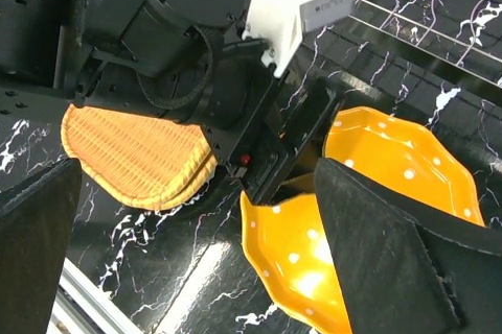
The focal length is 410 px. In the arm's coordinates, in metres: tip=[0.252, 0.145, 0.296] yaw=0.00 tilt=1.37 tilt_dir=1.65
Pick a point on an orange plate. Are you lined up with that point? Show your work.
Orange plate: at (396, 151)
Where the gripper would land if lowered straight down: (307, 262)
Error right in the picture ≈ 0.092 m
Error up in the picture ≈ 0.087 m
Picture right, in the arm's axes = (cos(yaw), sin(yaw)) = (cos(0.00), sin(0.00)) = (1.000, 0.000)
Picture up, in the arm's axes = (-sin(yaw), cos(yaw)) = (0.000, 1.000)
Move = error right × picture right + error up × picture up = 0.092 × (1.000, 0.000) + 0.087 × (0.000, 1.000) = (0.092, 0.087) m
New position = tip + move = (0.252, 0.145) + (0.092, 0.087) = (0.344, 0.232) m
Distance to move = √(0.092² + 0.087²) = 0.127 m
Lined up (within 0.02 m)? 0.127 ≥ 0.02, so no
